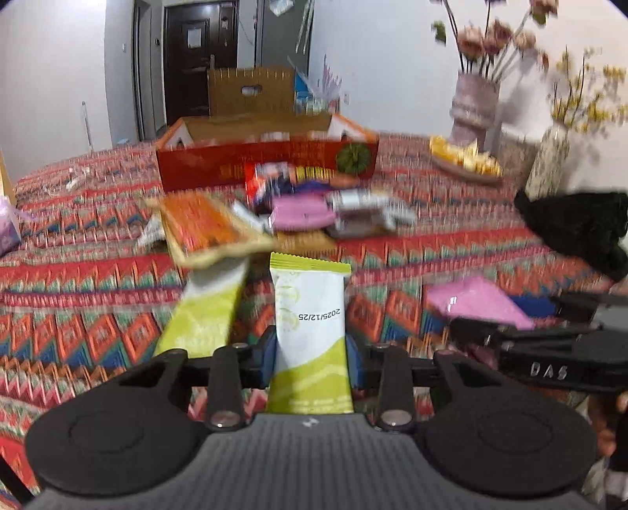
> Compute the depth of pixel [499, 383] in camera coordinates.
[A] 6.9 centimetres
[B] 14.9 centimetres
A
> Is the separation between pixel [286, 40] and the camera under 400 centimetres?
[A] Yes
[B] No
A
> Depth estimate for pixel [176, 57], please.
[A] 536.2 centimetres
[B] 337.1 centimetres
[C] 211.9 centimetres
B
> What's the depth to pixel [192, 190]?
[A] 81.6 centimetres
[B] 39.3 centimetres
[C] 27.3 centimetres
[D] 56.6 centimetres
B
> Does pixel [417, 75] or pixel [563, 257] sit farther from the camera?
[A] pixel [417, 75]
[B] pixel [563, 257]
A
